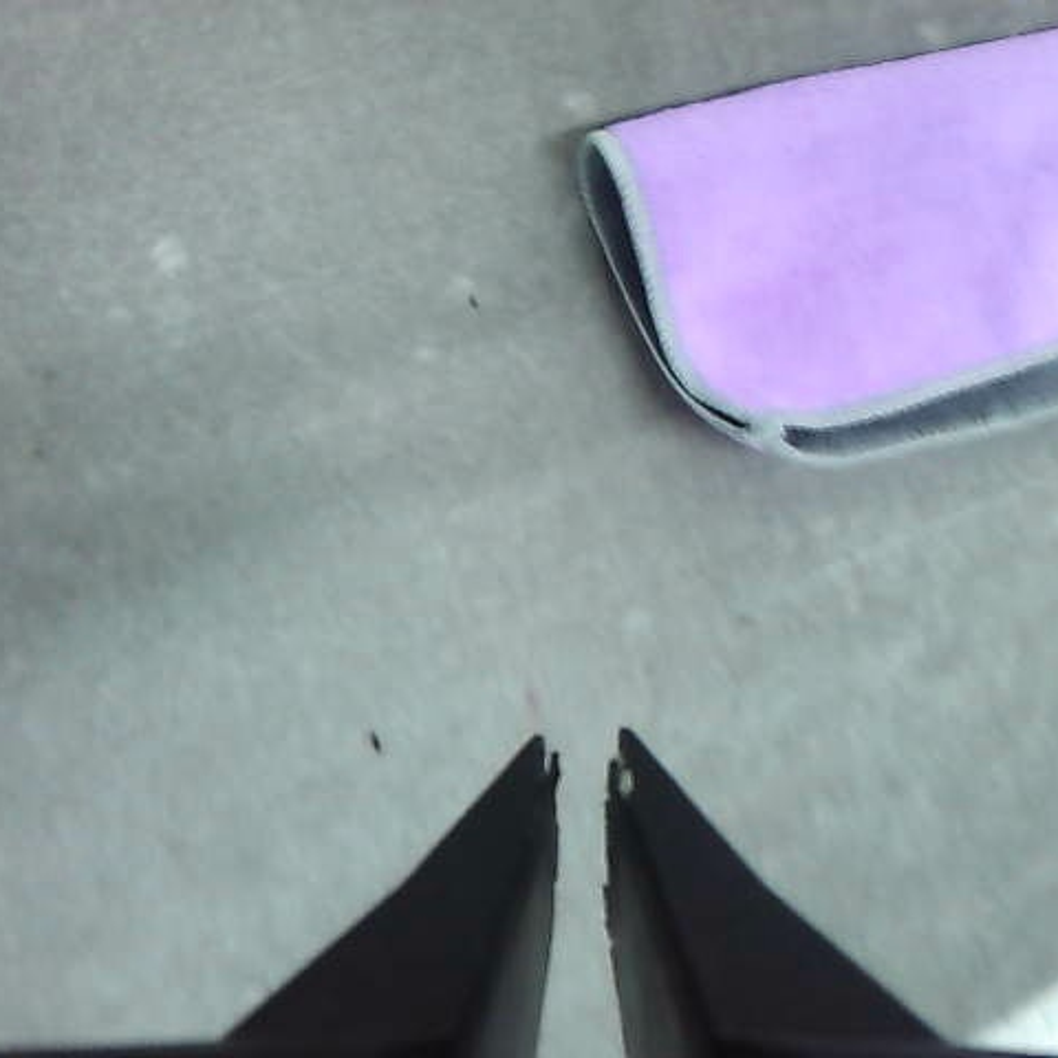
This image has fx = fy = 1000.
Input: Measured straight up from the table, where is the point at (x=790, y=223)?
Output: 1.7 centimeters.
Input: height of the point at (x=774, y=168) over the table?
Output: 2.0 centimeters.
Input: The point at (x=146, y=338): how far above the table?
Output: 0.0 centimeters.
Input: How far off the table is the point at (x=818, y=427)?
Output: 1.9 centimeters.
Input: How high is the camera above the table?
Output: 27.8 centimeters.
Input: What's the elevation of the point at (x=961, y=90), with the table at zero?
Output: 1.8 centimeters.
